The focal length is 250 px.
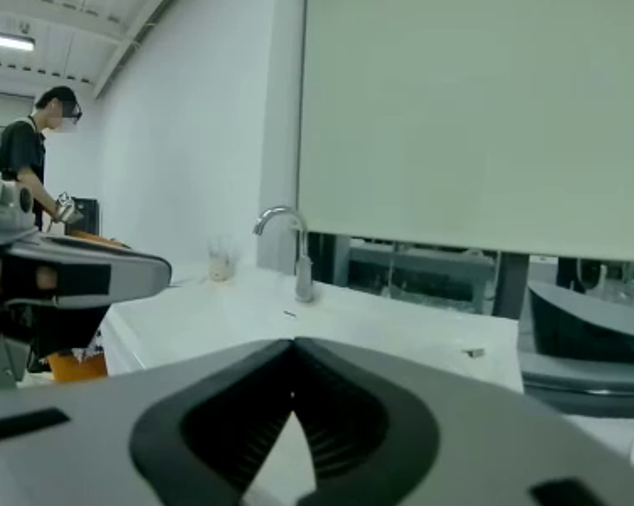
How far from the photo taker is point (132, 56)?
5.733 ft

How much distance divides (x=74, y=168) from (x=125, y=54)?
1.853m

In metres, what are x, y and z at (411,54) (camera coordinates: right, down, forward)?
(0.318, -0.620, 0.640)

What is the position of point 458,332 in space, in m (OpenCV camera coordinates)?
(0.294, 0.172, 0.502)

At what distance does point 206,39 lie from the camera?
0.962m

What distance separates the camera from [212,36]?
36.57 inches

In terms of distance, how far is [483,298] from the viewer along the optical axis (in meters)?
1.124

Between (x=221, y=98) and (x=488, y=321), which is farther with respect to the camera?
(x=221, y=98)

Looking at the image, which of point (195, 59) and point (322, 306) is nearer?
point (322, 306)

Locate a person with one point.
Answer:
(34,165)

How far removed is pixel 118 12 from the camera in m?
1.299

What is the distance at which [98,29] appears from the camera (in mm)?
1321

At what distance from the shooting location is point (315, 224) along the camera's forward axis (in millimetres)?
937

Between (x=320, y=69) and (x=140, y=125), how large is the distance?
5.073 feet

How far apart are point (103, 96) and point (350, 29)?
12.949 ft

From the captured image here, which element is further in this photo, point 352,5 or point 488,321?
point 352,5

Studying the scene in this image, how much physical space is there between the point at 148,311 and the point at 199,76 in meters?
1.135

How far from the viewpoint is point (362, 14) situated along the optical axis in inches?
27.21
